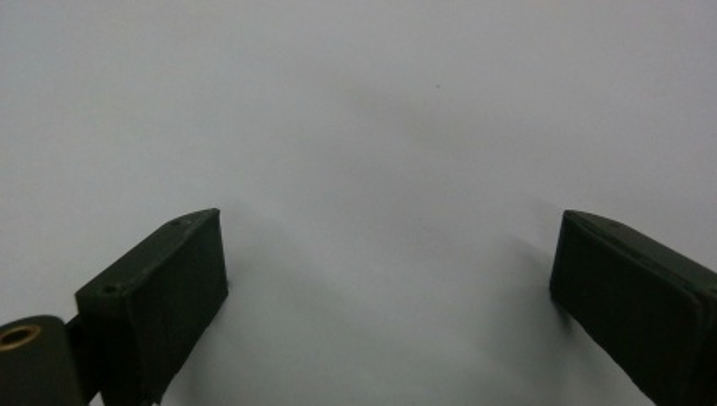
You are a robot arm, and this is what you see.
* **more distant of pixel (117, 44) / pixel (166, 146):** Pixel (117, 44)
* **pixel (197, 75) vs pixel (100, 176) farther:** Pixel (197, 75)
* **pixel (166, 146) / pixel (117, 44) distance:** 6 cm
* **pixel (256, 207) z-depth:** 11 cm
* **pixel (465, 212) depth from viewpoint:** 11 cm
